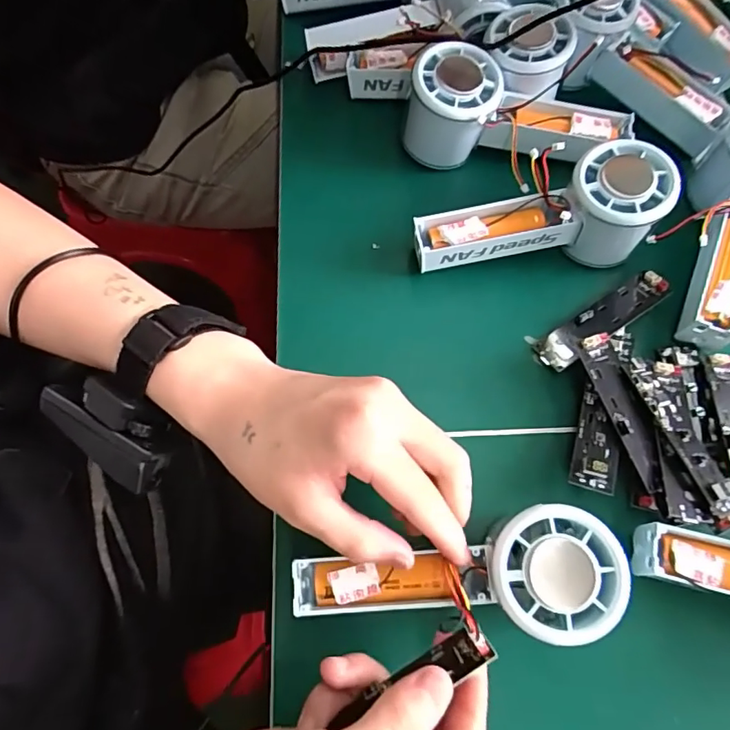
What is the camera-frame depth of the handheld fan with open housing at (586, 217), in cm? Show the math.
Edge pixels: (420, 272), (679, 169)
Real span parallel to the image plane: about 17.7 cm
Span in pixels = sqrt((679 - 420)^2 + (272 - 169)^2) = 279 px
Focal length: about 530 px
Depth = focal length * real span / span in pixels = 530 * 17.7 / 279 = 33.6 cm
